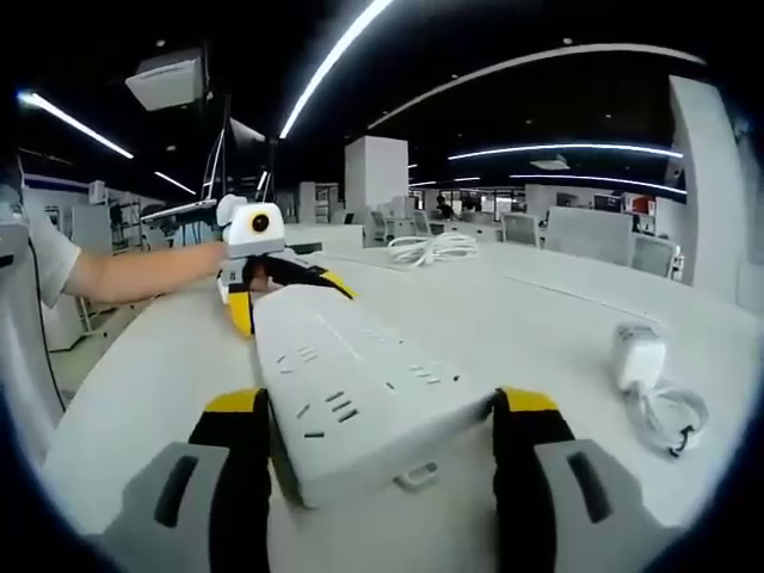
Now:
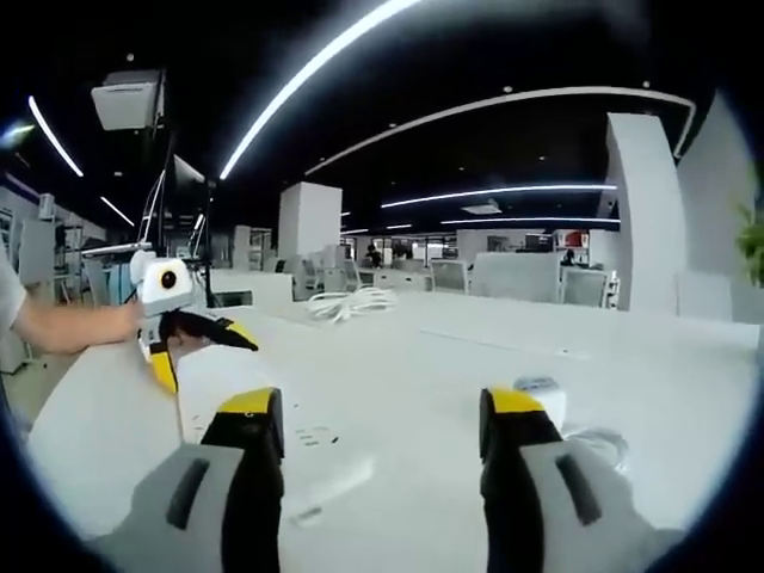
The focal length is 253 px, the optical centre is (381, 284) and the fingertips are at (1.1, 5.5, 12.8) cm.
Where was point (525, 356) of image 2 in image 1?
[612, 311]
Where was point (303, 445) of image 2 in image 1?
[424, 384]
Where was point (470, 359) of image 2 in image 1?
[562, 310]
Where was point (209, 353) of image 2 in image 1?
[293, 293]
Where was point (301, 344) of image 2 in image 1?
[388, 286]
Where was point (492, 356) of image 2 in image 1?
[582, 307]
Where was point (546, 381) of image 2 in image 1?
[645, 330]
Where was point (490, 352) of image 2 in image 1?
[578, 304]
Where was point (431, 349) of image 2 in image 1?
[522, 295]
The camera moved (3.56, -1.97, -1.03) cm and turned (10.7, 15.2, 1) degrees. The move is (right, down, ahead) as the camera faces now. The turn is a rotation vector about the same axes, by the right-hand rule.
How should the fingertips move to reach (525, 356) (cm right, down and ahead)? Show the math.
Same point in image 1: (612, 311)
Lens distortion: too large to triangulate
Depth by eye ≈ 29.6 cm
Right of the camera ≈ 19.8 cm
Down from the camera ≈ 9.9 cm
Offset = (right, down, depth) − fingertips = (19.8, 9.9, 29.6) − (1.1, 5.5, 12.8) = (18.7, 4.4, 16.8) cm
Between the fingers? no
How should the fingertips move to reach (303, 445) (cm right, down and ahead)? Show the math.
Same point in image 1: (424, 384)
Lens distortion: too large to triangulate
Depth by eye ≈ 13.7 cm
Right of the camera ≈ -5.1 cm
Down from the camera ≈ 10.7 cm
Offset = (right, down, depth) − fingertips = (-5.1, 10.7, 13.7) − (1.1, 5.5, 12.8) = (-6.2, 5.2, 0.9) cm
Between the fingers? no
